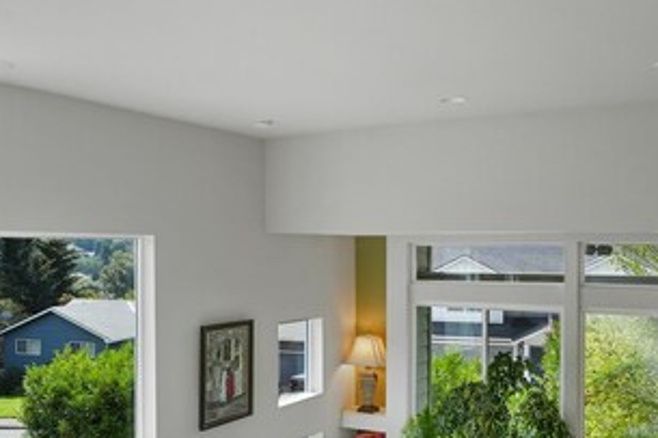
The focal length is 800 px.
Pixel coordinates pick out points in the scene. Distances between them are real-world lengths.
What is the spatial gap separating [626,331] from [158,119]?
386 cm

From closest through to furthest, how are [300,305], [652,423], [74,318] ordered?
1. [74,318]
2. [652,423]
3. [300,305]

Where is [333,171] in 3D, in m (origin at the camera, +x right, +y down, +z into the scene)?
(0.03, -0.37, 6.52)

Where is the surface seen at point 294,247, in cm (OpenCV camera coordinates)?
(-32, 26, 718)

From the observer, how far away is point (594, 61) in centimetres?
414

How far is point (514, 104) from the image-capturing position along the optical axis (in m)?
5.31

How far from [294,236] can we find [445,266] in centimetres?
142

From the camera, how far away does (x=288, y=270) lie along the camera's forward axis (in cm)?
706

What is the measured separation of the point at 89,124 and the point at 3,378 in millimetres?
1675

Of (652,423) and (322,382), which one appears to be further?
(322,382)

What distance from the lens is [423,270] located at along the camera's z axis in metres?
7.51

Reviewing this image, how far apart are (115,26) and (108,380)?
8.73ft

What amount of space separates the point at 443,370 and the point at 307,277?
1.52 metres

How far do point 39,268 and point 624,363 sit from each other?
4.35m

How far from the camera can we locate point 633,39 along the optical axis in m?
3.74

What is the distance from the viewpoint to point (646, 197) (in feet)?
17.5

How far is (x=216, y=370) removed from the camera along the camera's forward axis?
6016 mm

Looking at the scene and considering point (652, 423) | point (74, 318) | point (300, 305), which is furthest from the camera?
point (300, 305)

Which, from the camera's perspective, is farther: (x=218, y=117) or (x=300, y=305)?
(x=300, y=305)

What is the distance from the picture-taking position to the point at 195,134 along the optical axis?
6.03 metres

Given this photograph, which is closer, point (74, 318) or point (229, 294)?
point (74, 318)

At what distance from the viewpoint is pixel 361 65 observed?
4209mm

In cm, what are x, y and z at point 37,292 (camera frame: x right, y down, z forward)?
(-178, 45, 477)
